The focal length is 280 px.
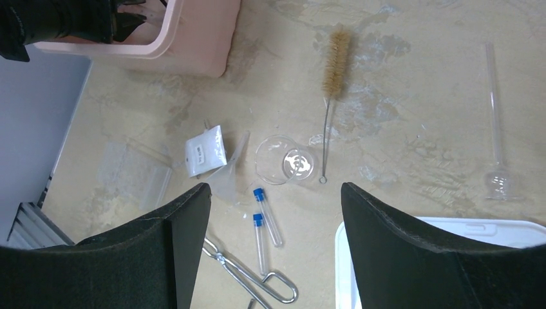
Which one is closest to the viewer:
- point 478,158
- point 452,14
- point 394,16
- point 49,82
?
point 478,158

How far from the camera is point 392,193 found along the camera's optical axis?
1.084 feet

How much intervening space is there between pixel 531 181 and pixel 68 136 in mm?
793

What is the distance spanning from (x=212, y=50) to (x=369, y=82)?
8.65 inches

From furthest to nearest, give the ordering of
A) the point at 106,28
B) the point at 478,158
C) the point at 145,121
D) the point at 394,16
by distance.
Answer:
the point at 145,121 > the point at 106,28 > the point at 394,16 > the point at 478,158

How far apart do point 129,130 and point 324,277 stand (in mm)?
436

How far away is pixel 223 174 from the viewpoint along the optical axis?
0.429 metres

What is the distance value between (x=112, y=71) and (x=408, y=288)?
656 millimetres

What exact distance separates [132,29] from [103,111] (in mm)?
224

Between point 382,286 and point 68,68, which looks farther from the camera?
point 68,68

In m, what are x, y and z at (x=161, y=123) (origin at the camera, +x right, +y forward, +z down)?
(-0.207, 0.496, -0.064)

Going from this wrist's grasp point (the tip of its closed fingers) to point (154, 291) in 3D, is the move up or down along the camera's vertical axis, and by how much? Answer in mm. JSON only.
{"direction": "down", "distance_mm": 24}

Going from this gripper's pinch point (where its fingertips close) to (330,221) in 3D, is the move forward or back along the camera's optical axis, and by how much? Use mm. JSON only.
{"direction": "forward", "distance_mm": 207}

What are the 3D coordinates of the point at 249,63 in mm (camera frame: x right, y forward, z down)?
(-44, 432, -148)

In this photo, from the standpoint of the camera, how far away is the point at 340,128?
0.364m

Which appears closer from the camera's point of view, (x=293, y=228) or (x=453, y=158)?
(x=453, y=158)

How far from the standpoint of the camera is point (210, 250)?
426 mm

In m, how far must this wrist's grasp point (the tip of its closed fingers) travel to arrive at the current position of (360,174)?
0.224

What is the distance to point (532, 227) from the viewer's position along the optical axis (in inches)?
10.49

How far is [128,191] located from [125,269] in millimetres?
508

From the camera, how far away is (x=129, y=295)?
0.069 metres

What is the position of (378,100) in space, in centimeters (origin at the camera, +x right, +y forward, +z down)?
(12.6, 34.8, -7.4)

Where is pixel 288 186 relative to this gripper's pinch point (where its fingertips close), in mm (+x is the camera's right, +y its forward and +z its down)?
(15, 236, 22)

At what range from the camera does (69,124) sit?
24.04 inches

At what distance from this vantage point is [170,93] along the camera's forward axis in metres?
0.494

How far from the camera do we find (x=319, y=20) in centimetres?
39.2

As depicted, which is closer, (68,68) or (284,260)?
(284,260)
